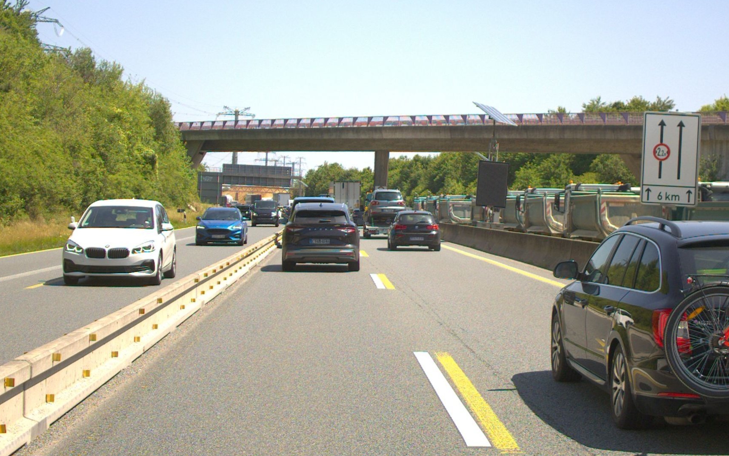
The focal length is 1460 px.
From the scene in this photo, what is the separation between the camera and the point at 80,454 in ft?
29.0

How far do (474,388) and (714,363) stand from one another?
11.8 feet

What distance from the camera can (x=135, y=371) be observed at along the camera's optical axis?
13047 mm

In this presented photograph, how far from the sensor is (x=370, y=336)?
17038mm

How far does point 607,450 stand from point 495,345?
270 inches

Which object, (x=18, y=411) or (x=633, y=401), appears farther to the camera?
(x=633, y=401)

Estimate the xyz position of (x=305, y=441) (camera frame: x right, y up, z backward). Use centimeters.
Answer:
(-38, -136, -936)

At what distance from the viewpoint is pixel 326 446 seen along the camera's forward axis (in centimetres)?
922

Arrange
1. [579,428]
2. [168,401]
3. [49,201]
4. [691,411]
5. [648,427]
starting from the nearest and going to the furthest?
[691,411] < [648,427] < [579,428] < [168,401] < [49,201]

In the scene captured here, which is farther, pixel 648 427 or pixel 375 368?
pixel 375 368

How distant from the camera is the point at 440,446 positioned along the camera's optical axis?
9321mm

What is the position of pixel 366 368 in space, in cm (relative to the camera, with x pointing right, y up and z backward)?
(1, -130, -1355)

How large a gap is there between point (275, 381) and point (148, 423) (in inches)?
100

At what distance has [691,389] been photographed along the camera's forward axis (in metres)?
8.33

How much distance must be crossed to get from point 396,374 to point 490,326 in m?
5.76

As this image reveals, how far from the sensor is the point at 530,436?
9759 mm

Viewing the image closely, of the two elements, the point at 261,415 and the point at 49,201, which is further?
the point at 49,201

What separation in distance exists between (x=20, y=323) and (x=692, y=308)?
11.5 metres

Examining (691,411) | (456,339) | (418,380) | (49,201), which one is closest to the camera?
(691,411)

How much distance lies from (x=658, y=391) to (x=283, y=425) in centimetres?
256

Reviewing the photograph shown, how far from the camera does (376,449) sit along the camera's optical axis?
922 centimetres

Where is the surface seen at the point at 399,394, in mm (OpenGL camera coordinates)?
(288, -1340, -11834)

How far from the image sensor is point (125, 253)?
27.6 metres
